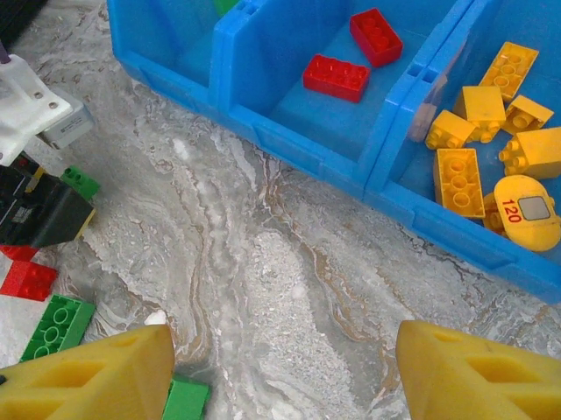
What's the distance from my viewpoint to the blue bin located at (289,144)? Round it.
Roughly 29 cm.

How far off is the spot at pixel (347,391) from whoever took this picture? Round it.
Somewhere near 26 cm.

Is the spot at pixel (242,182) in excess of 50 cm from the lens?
no

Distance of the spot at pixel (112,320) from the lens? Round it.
Maybe 31 cm.

